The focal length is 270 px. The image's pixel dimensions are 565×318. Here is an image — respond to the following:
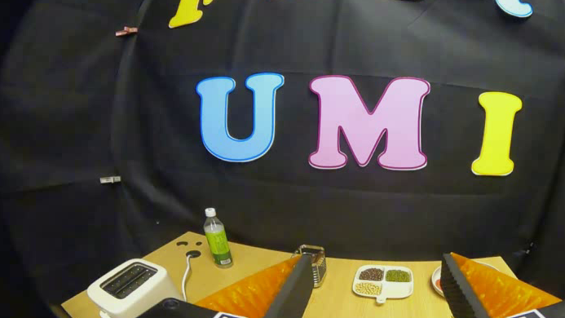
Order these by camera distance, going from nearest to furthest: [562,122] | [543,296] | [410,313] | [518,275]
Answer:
[543,296]
[410,313]
[562,122]
[518,275]

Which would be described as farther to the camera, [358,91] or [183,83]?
[183,83]

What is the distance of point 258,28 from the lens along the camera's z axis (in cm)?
84.0

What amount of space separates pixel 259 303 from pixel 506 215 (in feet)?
3.05

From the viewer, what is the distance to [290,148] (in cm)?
85.2

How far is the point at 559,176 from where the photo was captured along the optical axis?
54.1cm

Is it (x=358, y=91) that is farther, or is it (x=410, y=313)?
(x=358, y=91)

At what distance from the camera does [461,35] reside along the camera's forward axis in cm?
61.0

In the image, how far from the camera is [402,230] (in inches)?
30.32

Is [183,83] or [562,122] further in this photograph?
[183,83]

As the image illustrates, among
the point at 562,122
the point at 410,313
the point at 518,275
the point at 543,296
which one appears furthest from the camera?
the point at 518,275

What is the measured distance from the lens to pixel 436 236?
28.91 inches

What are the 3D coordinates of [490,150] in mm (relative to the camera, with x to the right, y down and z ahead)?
(625, -27, 635)

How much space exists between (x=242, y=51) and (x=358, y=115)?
18.94 inches

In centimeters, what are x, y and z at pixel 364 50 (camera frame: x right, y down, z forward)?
(22.5, -37.9, 72.6)

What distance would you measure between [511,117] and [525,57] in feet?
0.85

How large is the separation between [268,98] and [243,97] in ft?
0.31

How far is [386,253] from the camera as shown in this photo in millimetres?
799

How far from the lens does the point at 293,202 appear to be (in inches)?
34.63

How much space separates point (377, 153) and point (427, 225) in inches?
12.61

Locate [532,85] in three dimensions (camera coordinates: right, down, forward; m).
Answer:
(0.774, -0.285, 0.545)

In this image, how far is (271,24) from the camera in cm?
82.2

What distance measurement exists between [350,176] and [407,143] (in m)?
0.21
